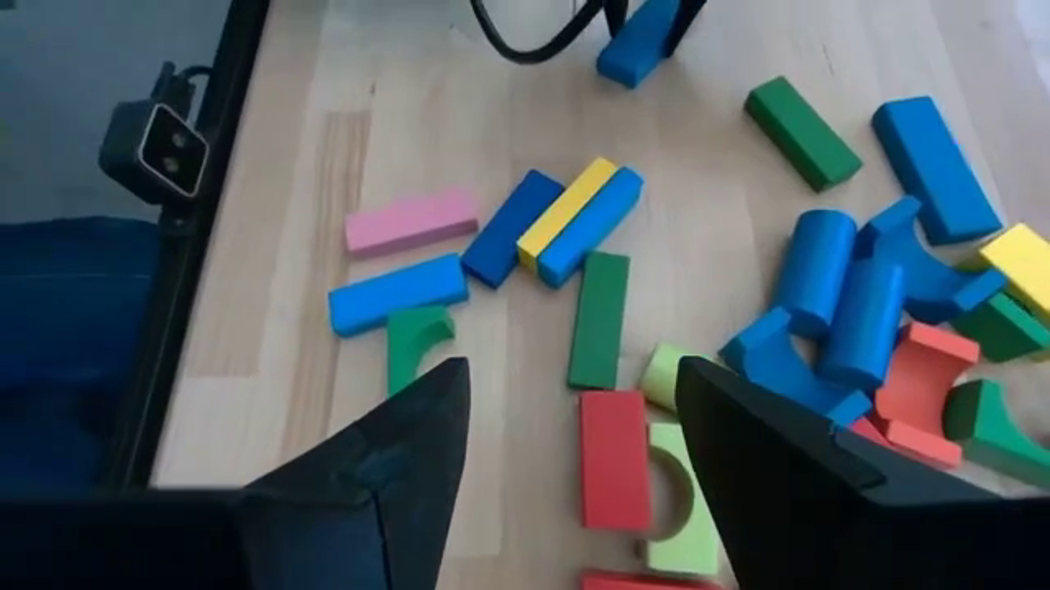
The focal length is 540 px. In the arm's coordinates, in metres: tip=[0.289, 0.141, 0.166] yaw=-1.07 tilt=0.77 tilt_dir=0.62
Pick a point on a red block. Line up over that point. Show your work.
Red block: at (614, 444)
Spot straight below the gripper: (584, 461)
Error right in the image ≈ 0.013 m
Error up in the image ≈ 0.008 m
Image right, in the arm's axes = (cos(yaw), sin(yaw)) = (cos(-1.07), sin(-1.07)) = (0.480, -0.877)
Image up, in the arm's axes = (-sin(yaw), cos(yaw)) = (0.877, 0.480)
Move = error right × image right + error up × image up = 0.013 × (0.480, -0.877) + 0.008 × (0.877, 0.480) = (0.013, -0.008) m
New position = tip + move = (0.289, 0.141) + (0.013, -0.008) = (0.302, 0.133) m
Distance to move = √(0.013² + (-0.008)²) = 0.015 m
Lined up to begin with (within 0.02 m)? 0.015 < 0.02, so yes
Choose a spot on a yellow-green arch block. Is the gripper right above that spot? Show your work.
Yellow-green arch block: at (683, 554)
Spot straight below the gripper: (584, 461)
Error right in the image ≈ 0.040 m
Error up in the image ≈ -0.038 m
Image right, in the arm's axes = (cos(yaw), sin(yaw)) = (cos(-1.07), sin(-1.07)) = (0.480, -0.877)
Image up, in the arm's axes = (-sin(yaw), cos(yaw)) = (0.877, 0.480)
Move = error right × image right + error up × image up = 0.040 × (0.480, -0.877) + (-0.038) × (0.877, 0.480) = (-0.014, -0.053) m
New position = tip + move = (0.289, 0.141) + (-0.014, -0.053) = (0.275, 0.088) m
Distance to move = √((-0.014)² + (-0.053)²) = 0.055 m
Lined up (within 0.02 m)? 0.055 ≥ 0.02, so no
